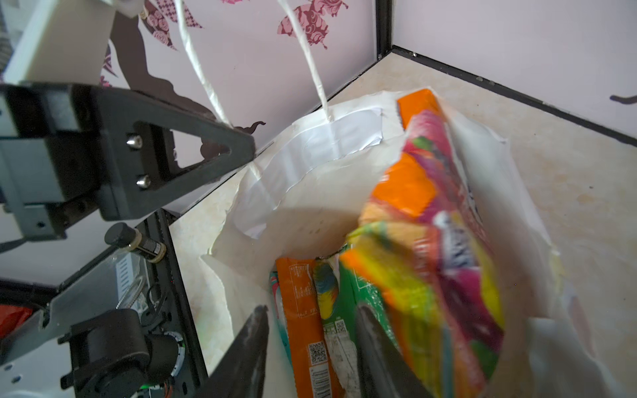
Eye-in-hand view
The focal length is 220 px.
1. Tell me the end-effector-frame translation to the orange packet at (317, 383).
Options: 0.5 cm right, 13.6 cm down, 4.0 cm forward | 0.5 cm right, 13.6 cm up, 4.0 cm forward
0.5 cm right, 13.6 cm down, 4.0 cm forward
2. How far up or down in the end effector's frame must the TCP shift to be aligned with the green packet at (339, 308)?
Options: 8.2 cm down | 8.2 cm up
8.2 cm down
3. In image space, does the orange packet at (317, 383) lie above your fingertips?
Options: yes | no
no
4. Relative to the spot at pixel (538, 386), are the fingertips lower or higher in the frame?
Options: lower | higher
higher
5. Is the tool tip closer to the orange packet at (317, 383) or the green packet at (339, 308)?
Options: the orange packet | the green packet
the green packet
